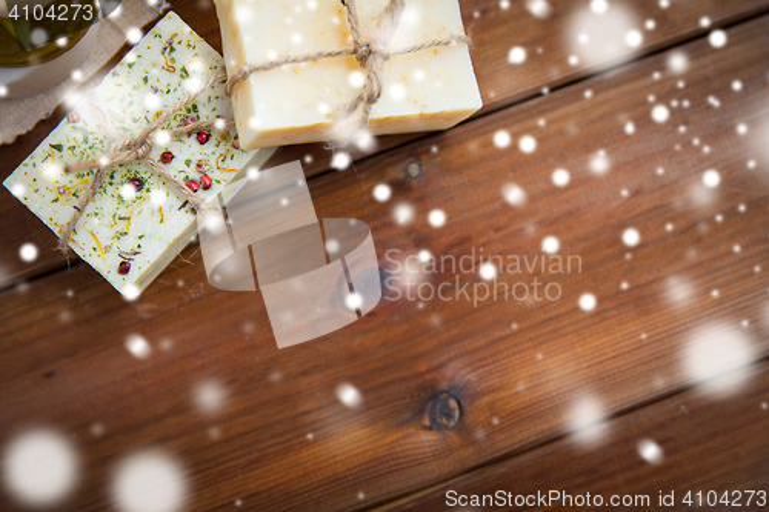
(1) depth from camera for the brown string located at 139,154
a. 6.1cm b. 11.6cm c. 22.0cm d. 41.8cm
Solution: c.
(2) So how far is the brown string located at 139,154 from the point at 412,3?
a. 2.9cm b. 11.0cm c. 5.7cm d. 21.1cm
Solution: b.
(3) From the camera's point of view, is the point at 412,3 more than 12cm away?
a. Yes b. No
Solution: a.
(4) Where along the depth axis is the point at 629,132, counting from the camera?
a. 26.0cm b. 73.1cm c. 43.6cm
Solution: a.
